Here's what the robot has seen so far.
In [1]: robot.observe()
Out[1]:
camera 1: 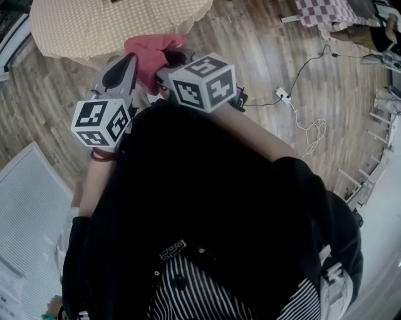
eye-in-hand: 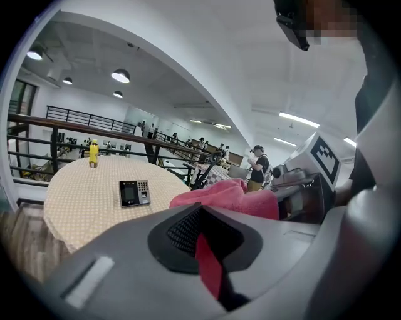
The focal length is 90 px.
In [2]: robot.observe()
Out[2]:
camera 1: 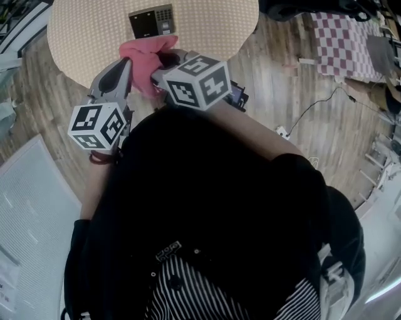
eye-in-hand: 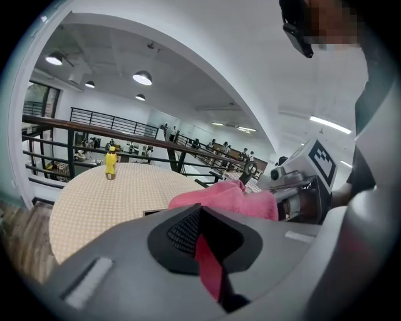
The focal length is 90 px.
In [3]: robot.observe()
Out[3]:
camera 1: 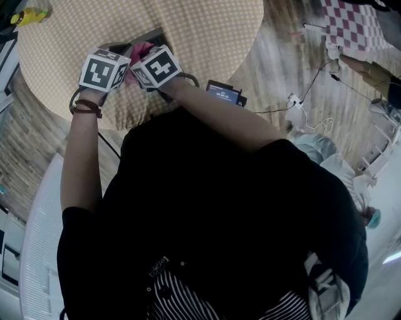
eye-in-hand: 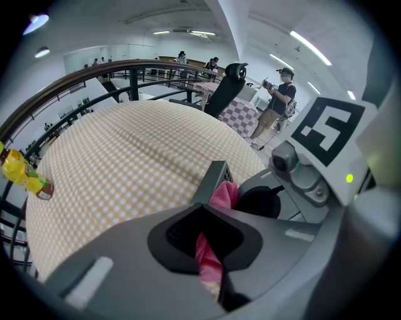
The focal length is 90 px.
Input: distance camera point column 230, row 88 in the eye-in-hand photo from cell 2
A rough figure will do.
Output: The depth of point column 230, row 88 in the eye-in-hand photo from cell 2 is 1.5 m.
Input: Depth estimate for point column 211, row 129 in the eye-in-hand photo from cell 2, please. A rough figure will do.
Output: Point column 211, row 129 in the eye-in-hand photo from cell 2 is at a depth of 8.0 m.
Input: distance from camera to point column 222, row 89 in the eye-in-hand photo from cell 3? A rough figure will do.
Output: The range from the camera to point column 222, row 89 in the eye-in-hand photo from cell 3 is 0.9 m.
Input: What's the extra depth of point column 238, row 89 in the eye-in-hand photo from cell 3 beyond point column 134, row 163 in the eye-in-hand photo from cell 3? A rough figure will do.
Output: Along the depth axis, point column 238, row 89 in the eye-in-hand photo from cell 3 lies beyond point column 134, row 163 in the eye-in-hand photo from cell 3 by 0.4 m.
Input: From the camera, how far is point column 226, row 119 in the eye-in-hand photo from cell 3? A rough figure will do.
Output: The image puts point column 226, row 119 in the eye-in-hand photo from cell 3 at a depth of 1.4 m.
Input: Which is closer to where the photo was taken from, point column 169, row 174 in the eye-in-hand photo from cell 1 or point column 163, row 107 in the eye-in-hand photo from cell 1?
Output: Checking point column 169, row 174 in the eye-in-hand photo from cell 1 against point column 163, row 107 in the eye-in-hand photo from cell 1, the one with less depth is point column 169, row 174 in the eye-in-hand photo from cell 1.
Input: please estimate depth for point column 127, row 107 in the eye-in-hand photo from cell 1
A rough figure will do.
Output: Judging by eye, point column 127, row 107 in the eye-in-hand photo from cell 1 is 5.2 m from the camera.
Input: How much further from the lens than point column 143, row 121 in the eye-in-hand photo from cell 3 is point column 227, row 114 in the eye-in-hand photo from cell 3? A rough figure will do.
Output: The front-to-back separation from point column 143, row 121 in the eye-in-hand photo from cell 3 back to point column 227, row 114 in the eye-in-hand photo from cell 3 is 1.0 m.
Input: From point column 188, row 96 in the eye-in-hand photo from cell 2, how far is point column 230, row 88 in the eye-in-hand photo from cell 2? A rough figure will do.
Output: Between point column 188, row 96 in the eye-in-hand photo from cell 2 and point column 230, row 88 in the eye-in-hand photo from cell 2, the distance is 4.5 m.
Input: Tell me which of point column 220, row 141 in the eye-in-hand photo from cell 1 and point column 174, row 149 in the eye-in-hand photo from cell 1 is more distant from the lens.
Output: Of the two, point column 220, row 141 in the eye-in-hand photo from cell 1 and point column 174, row 149 in the eye-in-hand photo from cell 1, the farther is point column 220, row 141 in the eye-in-hand photo from cell 1.
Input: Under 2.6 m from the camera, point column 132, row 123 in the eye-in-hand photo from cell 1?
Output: No
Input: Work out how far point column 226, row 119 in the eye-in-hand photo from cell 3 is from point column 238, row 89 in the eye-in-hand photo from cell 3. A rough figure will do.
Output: The distance from point column 226, row 119 in the eye-in-hand photo from cell 3 to point column 238, row 89 in the eye-in-hand photo from cell 3 is 0.8 m.
